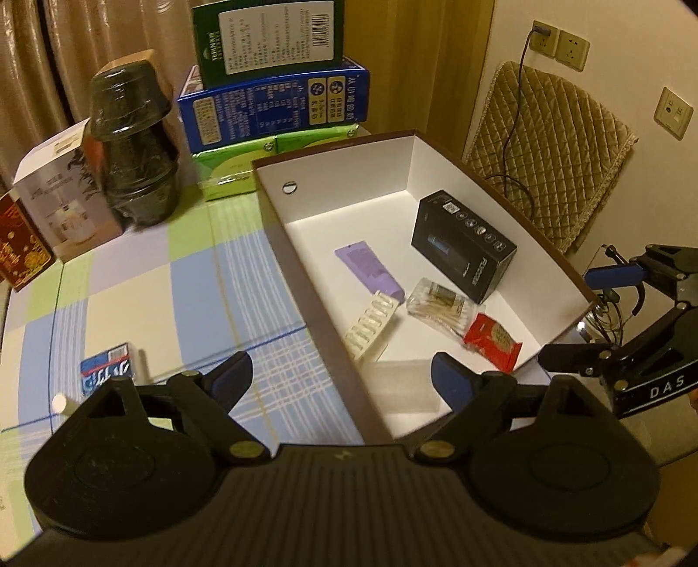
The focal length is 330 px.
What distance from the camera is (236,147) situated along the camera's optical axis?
440mm

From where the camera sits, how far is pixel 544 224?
732 millimetres

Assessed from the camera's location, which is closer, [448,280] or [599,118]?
[448,280]

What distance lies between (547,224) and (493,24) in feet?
1.976

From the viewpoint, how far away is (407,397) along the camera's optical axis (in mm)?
306

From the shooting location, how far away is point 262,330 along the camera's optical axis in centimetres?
36.1

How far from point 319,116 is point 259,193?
178 millimetres

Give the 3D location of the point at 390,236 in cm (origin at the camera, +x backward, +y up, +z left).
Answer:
(-45.5, 5.9, -6.7)

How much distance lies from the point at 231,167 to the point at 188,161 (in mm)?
84

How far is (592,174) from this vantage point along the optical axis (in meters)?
0.562

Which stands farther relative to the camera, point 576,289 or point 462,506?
point 576,289

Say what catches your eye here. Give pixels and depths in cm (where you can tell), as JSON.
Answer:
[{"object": "white product box", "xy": [66, 196]}, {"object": "brown-rimmed white box", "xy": [350, 174], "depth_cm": 44.8}, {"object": "clear cup", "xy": [402, 387]}, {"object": "small blue-and-white pack", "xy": [108, 371]}, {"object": "red snack packet", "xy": [493, 339], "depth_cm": 32.0}, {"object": "quilted chair", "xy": [558, 151], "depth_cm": 63.0}]

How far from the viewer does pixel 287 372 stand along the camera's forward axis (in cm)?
33.1

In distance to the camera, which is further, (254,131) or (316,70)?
(254,131)

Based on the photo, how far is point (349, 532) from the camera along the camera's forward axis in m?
0.040

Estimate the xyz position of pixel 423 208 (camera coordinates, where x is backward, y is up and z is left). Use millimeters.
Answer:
(-388, 86, -100)

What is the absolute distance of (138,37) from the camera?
32.35 inches

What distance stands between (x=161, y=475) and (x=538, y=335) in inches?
15.95
